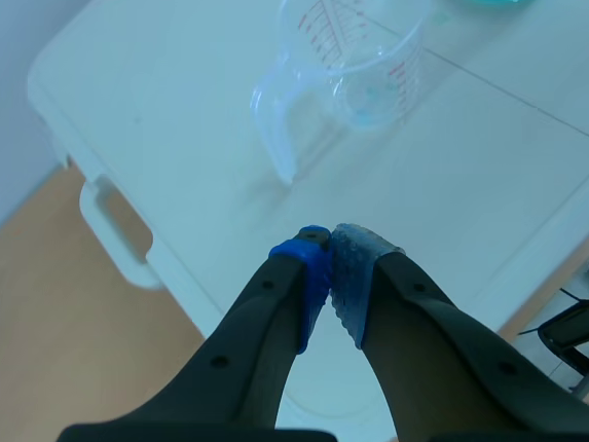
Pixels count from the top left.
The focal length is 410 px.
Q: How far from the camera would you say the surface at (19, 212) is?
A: Roughly 71.8 cm from the viewpoint.
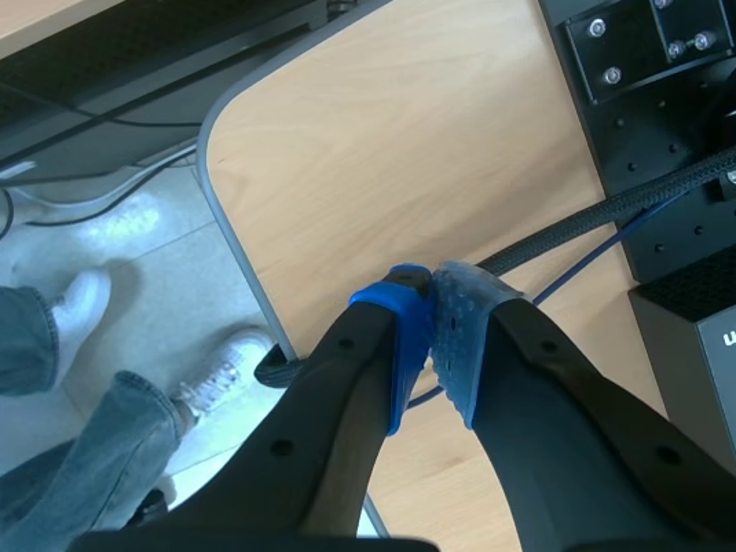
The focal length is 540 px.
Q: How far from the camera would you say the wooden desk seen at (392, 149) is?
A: Roughly 34.6 cm from the viewpoint.
